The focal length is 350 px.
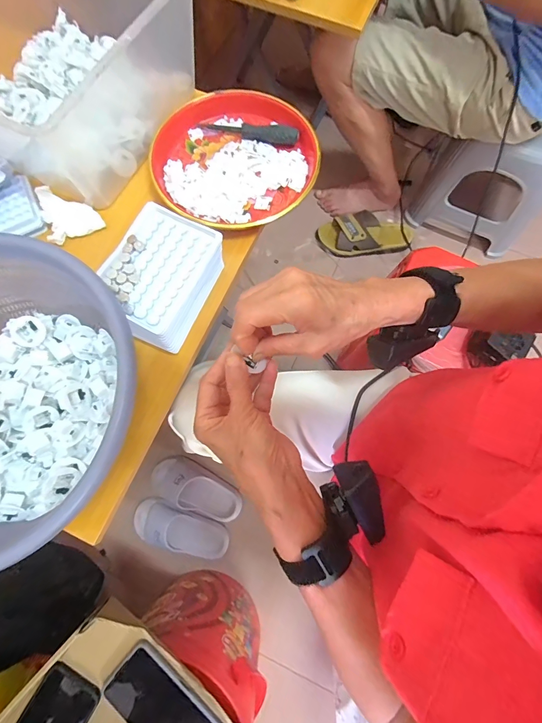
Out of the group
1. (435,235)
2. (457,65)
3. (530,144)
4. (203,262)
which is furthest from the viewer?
(435,235)

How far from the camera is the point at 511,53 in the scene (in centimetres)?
60.0

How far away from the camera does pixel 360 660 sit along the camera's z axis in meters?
0.251

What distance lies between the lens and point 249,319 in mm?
247

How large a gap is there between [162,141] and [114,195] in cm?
9.7

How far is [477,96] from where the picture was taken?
2.078 feet

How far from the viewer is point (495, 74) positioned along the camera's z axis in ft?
2.018

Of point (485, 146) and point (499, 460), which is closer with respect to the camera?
point (499, 460)

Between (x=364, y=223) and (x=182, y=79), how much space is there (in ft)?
2.037

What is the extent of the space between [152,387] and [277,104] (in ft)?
1.386

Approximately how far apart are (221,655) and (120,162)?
71.5 centimetres

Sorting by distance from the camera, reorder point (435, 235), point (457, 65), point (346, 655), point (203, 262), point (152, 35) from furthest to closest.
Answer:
point (435, 235) > point (457, 65) > point (152, 35) > point (203, 262) > point (346, 655)

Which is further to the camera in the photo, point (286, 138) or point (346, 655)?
point (286, 138)

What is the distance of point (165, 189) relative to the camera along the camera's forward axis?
0.460 m

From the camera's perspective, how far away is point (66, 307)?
393mm

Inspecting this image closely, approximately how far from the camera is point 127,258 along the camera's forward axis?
0.368 meters

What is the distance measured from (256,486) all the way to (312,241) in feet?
2.887

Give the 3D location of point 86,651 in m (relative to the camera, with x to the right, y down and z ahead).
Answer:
(-0.253, 0.398, 0.478)

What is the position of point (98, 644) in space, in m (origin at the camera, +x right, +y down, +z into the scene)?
(-0.243, 0.398, 0.491)

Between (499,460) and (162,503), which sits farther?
(162,503)

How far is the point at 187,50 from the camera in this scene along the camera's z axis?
47.1 centimetres

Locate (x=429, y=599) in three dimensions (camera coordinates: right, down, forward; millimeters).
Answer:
(94, 142, 208)

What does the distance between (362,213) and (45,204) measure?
31.74 inches
